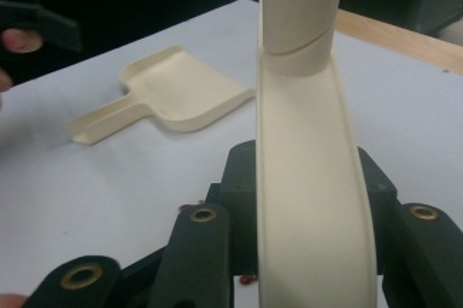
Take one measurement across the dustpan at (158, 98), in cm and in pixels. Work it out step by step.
Real span ≈ 18.5 cm
Endpoints: (70, 136), (219, 73)
Apparent span = sqrt((219 - 70)^2 + (136 - 73)^2) = 162 px
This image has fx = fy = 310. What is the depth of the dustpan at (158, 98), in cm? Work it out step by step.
Depth = focal length * real span / apparent span = 310 * 18.5 / 162 = 35.4 cm
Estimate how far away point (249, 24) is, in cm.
49.0
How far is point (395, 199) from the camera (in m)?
0.081
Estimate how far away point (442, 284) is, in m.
0.053
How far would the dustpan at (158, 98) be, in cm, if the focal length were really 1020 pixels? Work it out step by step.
Depth = focal length * real span / apparent span = 1020 * 18.5 / 162 = 116.5 cm
